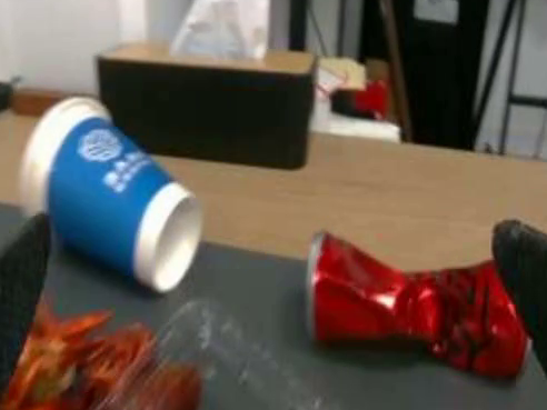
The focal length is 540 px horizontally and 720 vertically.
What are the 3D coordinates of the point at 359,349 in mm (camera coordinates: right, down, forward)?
(53, 68, 342)

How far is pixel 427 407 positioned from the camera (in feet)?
1.008

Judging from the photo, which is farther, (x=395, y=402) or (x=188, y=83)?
(x=188, y=83)

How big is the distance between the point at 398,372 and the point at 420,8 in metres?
2.399

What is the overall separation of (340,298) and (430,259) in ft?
0.508

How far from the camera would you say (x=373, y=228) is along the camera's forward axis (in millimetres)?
476

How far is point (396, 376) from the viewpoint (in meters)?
0.325

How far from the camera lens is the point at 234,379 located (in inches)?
11.11

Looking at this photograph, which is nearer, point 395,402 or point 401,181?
point 395,402

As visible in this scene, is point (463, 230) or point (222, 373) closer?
point (222, 373)

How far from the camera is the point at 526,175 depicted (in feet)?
1.901

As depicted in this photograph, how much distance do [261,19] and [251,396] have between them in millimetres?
355

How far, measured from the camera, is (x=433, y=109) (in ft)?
8.744

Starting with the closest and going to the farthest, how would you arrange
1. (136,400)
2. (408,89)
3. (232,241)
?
(136,400) → (232,241) → (408,89)

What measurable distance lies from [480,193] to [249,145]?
22.8 centimetres

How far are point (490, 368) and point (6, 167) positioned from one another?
0.474 meters

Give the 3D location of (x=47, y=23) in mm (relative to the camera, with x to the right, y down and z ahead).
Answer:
(-274, -164, 631)

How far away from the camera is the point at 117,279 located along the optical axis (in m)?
0.390

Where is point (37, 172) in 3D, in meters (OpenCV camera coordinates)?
(-0.170, -0.017, 0.373)

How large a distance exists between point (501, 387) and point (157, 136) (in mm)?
382

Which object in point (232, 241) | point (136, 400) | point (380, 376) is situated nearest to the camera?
point (136, 400)

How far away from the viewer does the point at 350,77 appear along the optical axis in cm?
116.7

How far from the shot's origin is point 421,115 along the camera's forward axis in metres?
2.687
